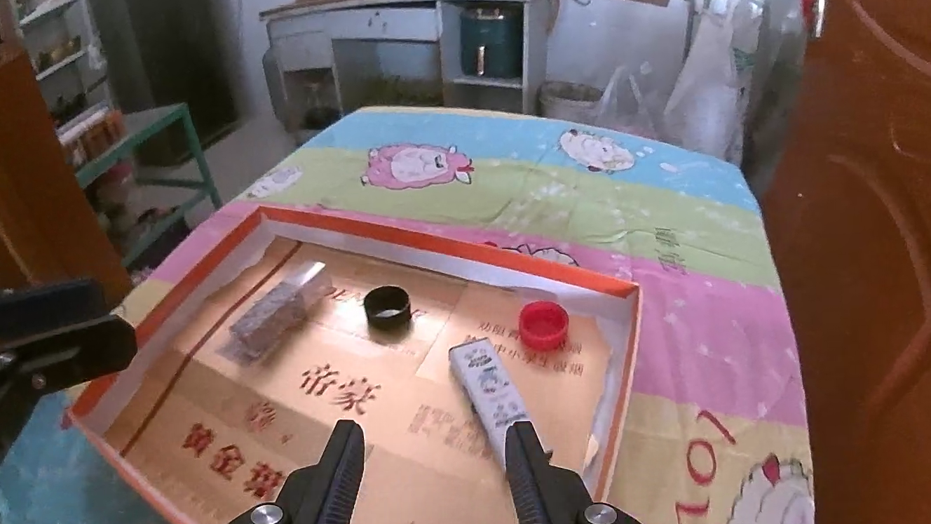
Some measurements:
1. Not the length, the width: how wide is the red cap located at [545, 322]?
around 3.0 centimeters
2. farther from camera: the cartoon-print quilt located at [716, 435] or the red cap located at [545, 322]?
the red cap
